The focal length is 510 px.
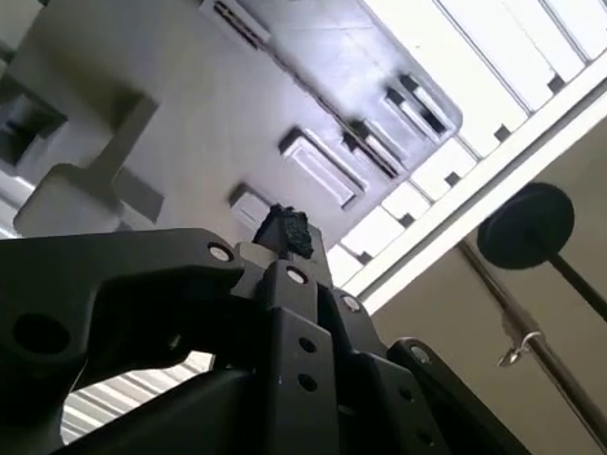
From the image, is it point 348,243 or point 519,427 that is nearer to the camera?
point 348,243

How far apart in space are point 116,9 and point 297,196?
0.15 meters

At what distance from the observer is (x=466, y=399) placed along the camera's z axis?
103 millimetres

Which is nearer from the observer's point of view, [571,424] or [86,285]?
[86,285]

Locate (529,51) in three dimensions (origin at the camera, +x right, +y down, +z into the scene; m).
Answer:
(0.131, -0.102, 0.310)

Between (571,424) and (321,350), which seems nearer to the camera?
(321,350)

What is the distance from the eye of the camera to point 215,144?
0.31 metres

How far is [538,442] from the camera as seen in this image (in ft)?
5.59

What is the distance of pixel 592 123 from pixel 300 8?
0.646 feet

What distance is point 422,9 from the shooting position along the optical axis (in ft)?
0.96

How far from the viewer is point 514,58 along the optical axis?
1.020 feet

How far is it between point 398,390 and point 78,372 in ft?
0.18

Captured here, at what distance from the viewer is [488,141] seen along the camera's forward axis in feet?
1.09

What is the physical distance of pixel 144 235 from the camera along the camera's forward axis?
4.03 inches

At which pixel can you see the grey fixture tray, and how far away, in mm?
[184,91], 291 mm

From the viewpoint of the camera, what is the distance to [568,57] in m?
0.31

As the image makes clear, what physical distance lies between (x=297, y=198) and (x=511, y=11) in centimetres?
16.0

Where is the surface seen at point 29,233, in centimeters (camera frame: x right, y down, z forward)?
(-9.6, 0.2, 17.4)
